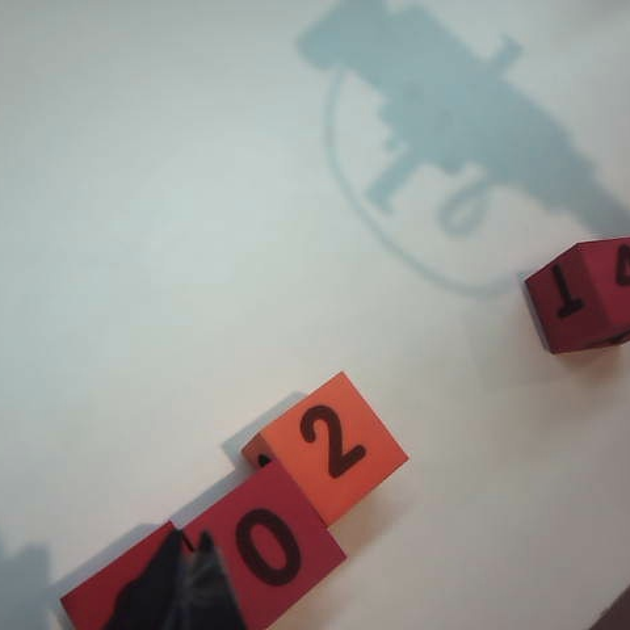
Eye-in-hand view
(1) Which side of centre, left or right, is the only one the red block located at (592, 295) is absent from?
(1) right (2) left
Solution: 2
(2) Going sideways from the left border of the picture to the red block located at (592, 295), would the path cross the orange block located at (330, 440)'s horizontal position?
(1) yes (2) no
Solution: 1
